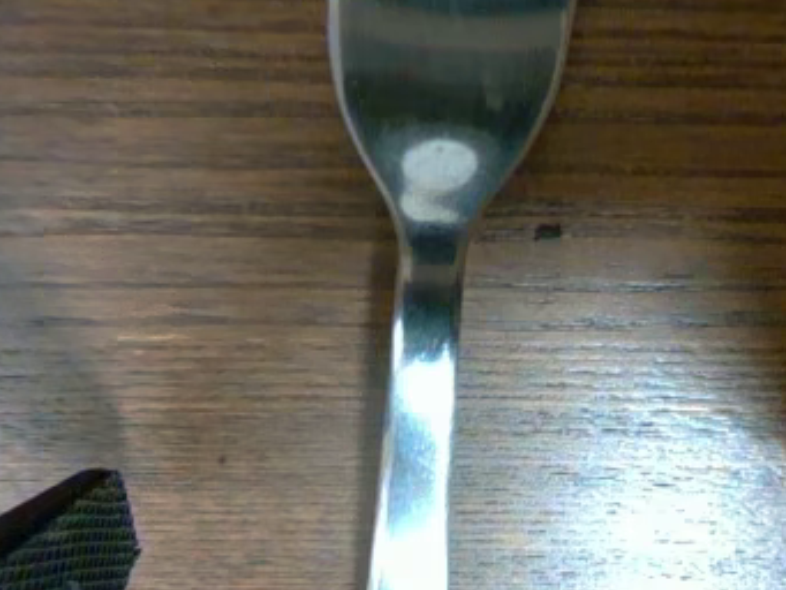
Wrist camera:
1. Work out how the tool tip must move in its own frame to touch the metal fork at <441, 169>.
left 4 mm, up 43 mm and forward 7 mm
